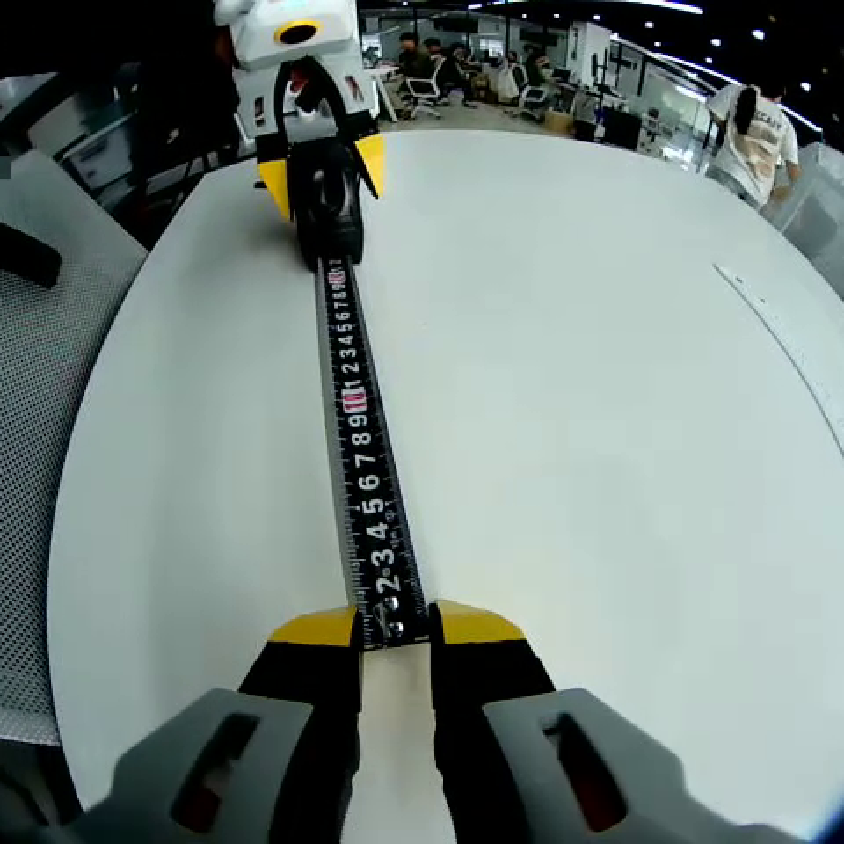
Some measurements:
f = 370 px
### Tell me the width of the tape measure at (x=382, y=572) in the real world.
24 mm.

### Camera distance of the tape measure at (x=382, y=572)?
123 mm.

